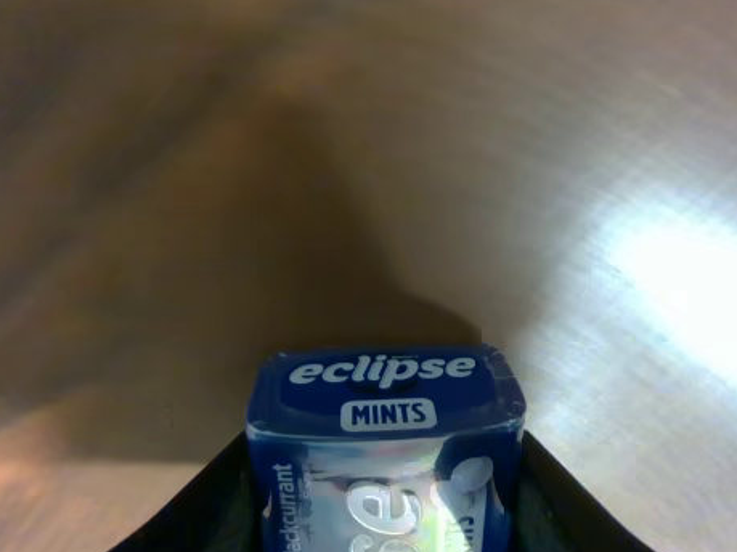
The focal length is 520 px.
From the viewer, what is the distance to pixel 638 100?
75mm

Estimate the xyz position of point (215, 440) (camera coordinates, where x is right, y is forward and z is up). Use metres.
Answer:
(-0.029, 0.100, -0.031)

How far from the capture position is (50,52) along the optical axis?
0.074 m

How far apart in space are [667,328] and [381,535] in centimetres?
5.9

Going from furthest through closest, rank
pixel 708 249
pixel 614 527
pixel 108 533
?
pixel 108 533
pixel 708 249
pixel 614 527

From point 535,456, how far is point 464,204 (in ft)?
0.133

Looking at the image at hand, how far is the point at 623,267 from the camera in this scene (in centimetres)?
8.5

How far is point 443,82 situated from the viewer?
0.075 meters

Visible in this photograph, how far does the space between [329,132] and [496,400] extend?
0.151 feet

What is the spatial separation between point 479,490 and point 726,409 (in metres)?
0.056

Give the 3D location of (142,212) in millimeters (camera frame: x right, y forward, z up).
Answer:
(-36, 83, 10)

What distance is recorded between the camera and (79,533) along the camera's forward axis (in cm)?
11.0

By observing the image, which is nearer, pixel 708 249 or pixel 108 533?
pixel 708 249

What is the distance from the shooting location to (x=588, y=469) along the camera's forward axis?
10.1 cm

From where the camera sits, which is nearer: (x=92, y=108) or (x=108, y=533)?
(x=92, y=108)

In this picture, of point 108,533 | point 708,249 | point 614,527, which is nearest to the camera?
point 614,527

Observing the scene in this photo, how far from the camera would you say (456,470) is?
72 millimetres

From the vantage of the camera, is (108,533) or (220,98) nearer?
(220,98)

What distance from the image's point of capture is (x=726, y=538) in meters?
0.107

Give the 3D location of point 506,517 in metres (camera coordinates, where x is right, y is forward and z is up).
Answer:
(0.020, 0.076, -0.035)

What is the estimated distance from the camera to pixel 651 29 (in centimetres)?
7.1

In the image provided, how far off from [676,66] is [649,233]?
2.5 centimetres

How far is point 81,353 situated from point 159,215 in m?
0.031
